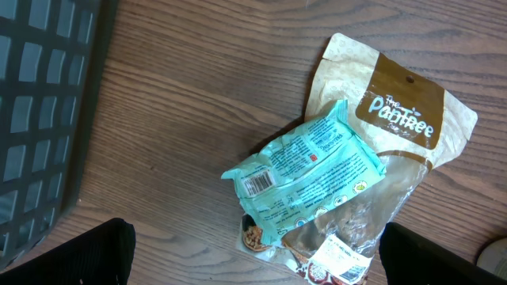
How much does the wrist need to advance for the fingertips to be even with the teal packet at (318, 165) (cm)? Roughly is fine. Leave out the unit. 11
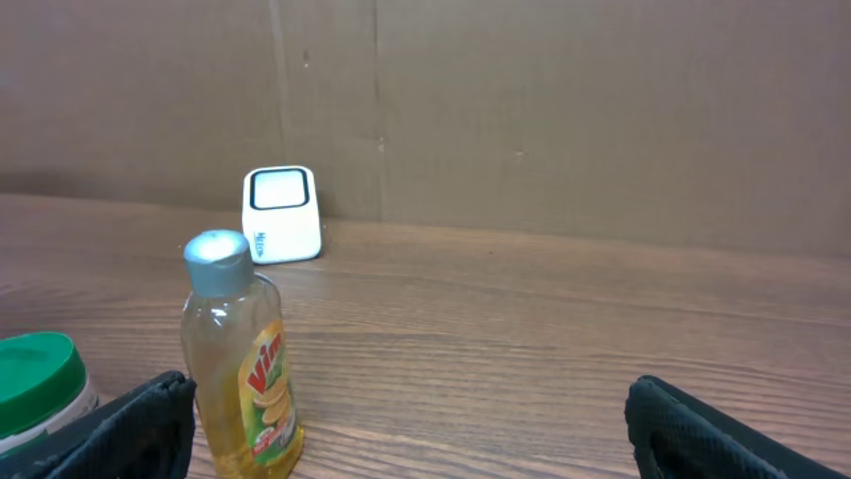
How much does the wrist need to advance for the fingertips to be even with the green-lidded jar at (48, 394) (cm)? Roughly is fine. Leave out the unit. 9
